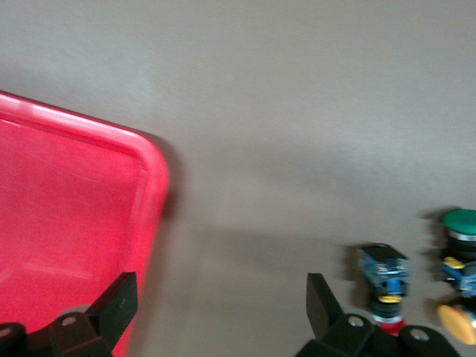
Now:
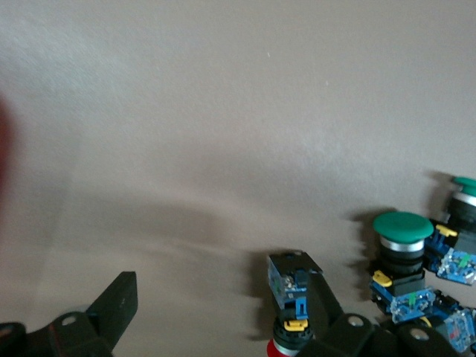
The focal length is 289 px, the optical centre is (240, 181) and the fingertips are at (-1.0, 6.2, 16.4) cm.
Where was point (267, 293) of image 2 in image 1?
[360, 277]
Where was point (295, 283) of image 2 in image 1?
[388, 268]
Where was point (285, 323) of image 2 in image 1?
[379, 298]
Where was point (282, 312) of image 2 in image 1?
[377, 289]
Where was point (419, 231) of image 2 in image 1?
out of view
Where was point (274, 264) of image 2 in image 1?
[368, 254]
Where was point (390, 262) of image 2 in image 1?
[460, 249]
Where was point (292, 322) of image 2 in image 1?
[386, 296]
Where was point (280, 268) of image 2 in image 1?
[375, 257]
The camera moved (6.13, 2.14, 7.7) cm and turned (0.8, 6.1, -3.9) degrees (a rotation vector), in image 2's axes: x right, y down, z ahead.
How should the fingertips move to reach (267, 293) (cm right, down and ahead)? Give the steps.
Match in image 1: (360, 277)
Lens distortion: small
Corrected for the turn = (360, 277) rotated by (-0.8, -6.1, 3.9) degrees = (319, 285)
Parallax in x = 319 - 267 = 52 px
Pixels from centre = 319 - 240 = 79 px
Depth = (focal length · move right - pixels from centre · move ahead) / parallax = (289 · 6.13 - 79 · 7.7) / 52 = (1771.57 - 608.3) / 52 = 1163.27 / 52 = 22.4 cm
Right of the camera = (x - centre x) · depth / focal length = (267 - 240) · 22.4 / 289 = 2.1 cm
Down from the camera = (y - centre y) · depth / focal length = (293 - 181) · 22.4 / 289 = 8.7 cm
From the fingertips = (right, down, depth) - fingertips = (2.1, 8.7, 22.4) - (-1.0, 6.2, 16.4) = (3.1, 2.5, 6.0) cm
Between the fingers? no
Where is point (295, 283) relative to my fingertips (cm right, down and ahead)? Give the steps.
Match in image 1: (388, 268)
Lens distortion: small
Corrected for the turn = (388, 268) rotated by (-0.8, -6.1, 3.9) degrees = (346, 277)
Parallax in x = 346 - 295 = 51 px
Pixels from centre = 346 - 240 = 106 px
Depth = (focal length · move right - pixels from centre · move ahead) / parallax = (289 · 6.13 - 106 · 7.7) / 51 = (1771.57 - 816.2) / 51 = 955.37 / 51 = 18.7 cm
Right of the camera = (x - centre x) · depth / focal length = (295 - 240) · 18.7 / 289 = 3.6 cm
Down from the camera = (y - centre y) · depth / focal length = (283 - 181) · 18.7 / 289 = 6.6 cm
From the fingertips = (right, down, depth) - fingertips = (3.6, 6.6, 18.7) - (-1.0, 6.2, 16.4) = (4.6, 0.4, 2.3) cm
Between the fingers? no
